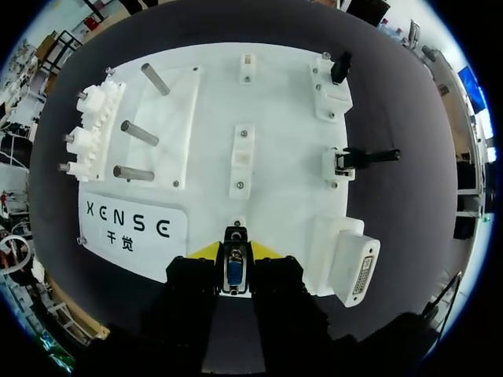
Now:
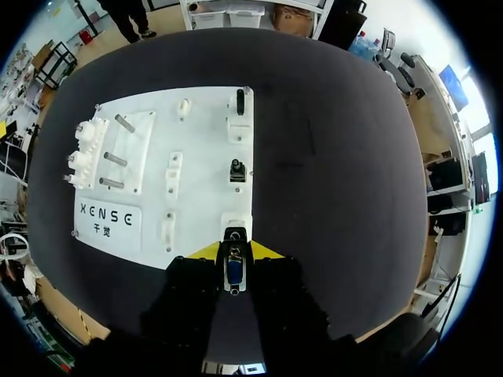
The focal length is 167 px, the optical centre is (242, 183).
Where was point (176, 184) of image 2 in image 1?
[248, 175]
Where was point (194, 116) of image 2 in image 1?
[264, 78]
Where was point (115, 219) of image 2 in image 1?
[141, 227]
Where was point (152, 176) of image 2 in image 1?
[203, 161]
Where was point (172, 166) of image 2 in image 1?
[240, 145]
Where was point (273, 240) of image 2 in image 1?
hidden
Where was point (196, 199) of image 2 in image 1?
[278, 197]
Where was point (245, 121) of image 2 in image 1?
[340, 93]
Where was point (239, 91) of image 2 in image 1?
[347, 55]
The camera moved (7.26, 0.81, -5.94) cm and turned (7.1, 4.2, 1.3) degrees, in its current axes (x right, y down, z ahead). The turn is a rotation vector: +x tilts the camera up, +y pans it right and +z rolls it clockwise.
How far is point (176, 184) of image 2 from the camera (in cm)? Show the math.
Same point in image 1: (248, 175)
Lens distortion: small
Corrected for the turn = (248, 175) rotated by (-7.1, -4.2, -1.3) degrees = (236, 196)
Shift in x = 236 - 176 = 60 px
Pixels from centre = 236 - 242 = -6 px
Depth = (focal length * move right - pixels from centre * move ahead) / shift = (167 * 7.26 - (-6) * (-5.94)) / 60 = (1212.42 - 35.64) / 60 = 1176.78 / 60 = 19.6 cm
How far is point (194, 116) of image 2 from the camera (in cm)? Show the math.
Same point in image 1: (264, 78)
Lens distortion: too large to triangulate
Depth: about 20.3 cm
